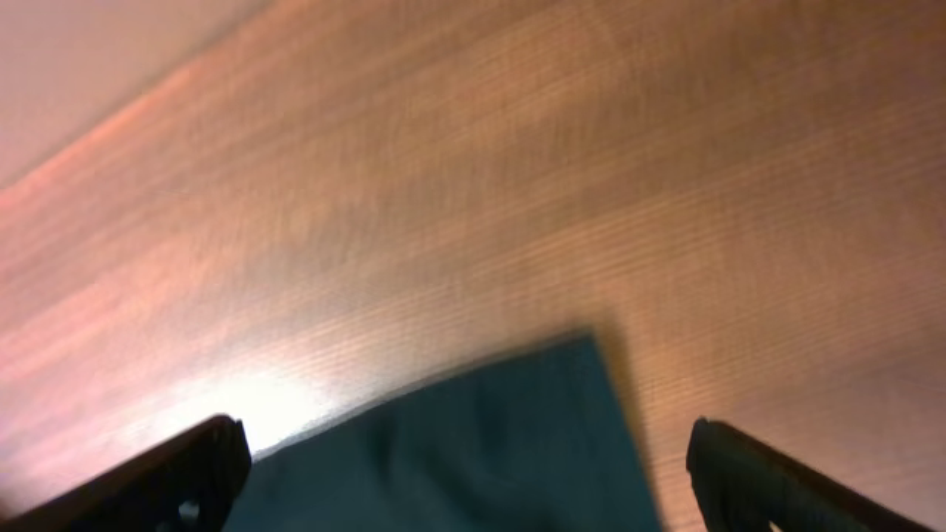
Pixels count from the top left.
Q: How far into the scene is the black fabric @ 494,452, counting from the camera?
1: 11 cm
2: 20 cm
A: 2
Q: Tell me the sideways offset of the black fabric @ 494,452 relative to the end effector. No need to be exact.
A: 1 cm right.
Q: In the wrist-mounted camera's picture, how far above or below the tool's aim does the black fabric @ 494,452 appear?
1: 8 cm up
2: 8 cm down
A: 2
